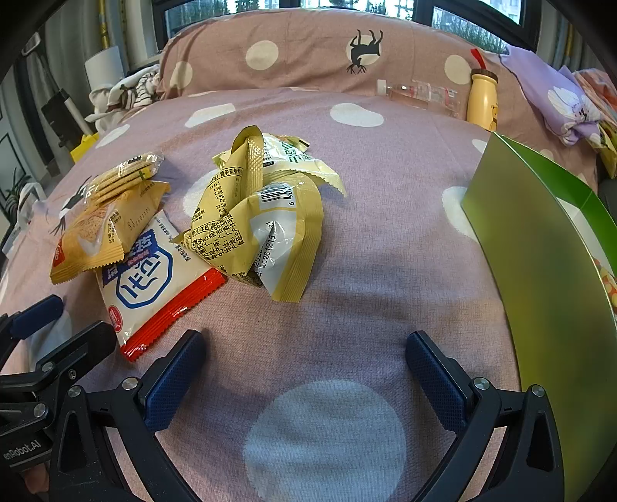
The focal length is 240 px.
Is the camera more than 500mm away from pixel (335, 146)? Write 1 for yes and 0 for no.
0

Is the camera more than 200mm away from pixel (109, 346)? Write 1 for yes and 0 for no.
0

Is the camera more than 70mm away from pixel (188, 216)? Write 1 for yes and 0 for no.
1

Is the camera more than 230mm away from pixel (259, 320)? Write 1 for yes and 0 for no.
0

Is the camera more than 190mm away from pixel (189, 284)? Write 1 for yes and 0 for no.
0

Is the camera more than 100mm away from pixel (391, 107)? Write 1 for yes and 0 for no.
1

